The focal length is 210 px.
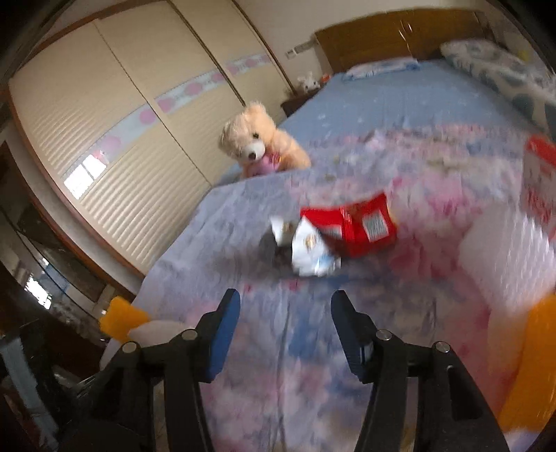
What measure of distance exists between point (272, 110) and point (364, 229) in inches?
85.31

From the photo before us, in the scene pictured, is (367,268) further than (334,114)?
No

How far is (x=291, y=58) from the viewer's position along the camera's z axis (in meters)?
1.70

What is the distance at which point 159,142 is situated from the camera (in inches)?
43.25

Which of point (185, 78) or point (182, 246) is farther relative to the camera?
point (185, 78)

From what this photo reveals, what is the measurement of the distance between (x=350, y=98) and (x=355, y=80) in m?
0.59

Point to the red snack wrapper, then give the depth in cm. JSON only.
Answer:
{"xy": [358, 224], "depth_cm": 15.3}

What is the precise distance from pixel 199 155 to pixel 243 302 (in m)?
1.42

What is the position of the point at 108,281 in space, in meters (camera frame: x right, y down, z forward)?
(-1.470, 0.355, 1.332)

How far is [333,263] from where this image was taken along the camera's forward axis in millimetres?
181

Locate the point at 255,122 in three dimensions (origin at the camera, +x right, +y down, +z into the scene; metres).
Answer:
(-0.056, -0.234, 0.384)

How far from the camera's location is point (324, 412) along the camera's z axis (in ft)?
0.35

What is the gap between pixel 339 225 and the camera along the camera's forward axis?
154 millimetres

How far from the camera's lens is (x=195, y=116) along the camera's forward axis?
1.27 metres

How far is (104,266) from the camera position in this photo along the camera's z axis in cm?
127.4

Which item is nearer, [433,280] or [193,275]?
[433,280]

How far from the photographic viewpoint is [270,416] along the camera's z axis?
12.0 centimetres

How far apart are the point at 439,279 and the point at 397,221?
0.08 m
